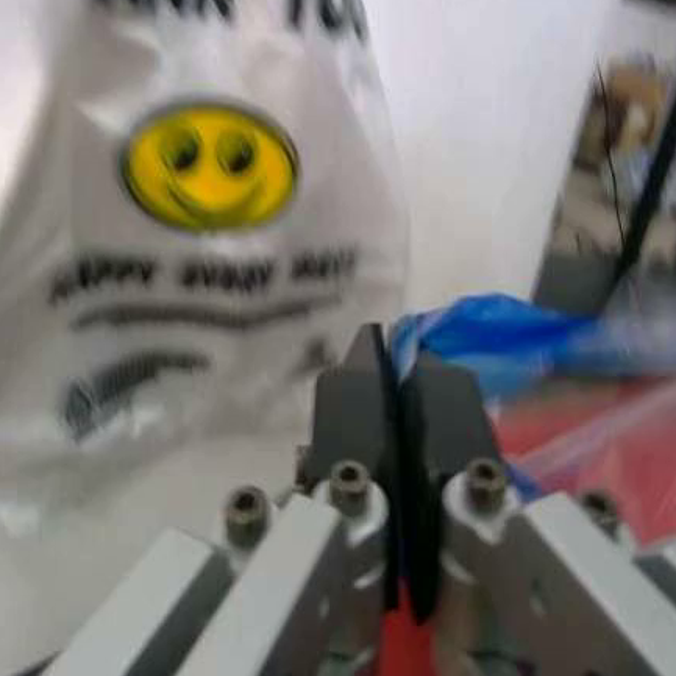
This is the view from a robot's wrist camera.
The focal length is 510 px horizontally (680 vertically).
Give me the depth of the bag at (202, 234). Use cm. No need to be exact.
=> 34 cm.
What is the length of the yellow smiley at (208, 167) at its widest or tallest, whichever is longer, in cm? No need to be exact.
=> 11 cm.
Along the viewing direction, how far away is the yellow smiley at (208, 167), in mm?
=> 328 mm.
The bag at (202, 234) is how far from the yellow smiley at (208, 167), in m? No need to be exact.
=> 0.03 m.
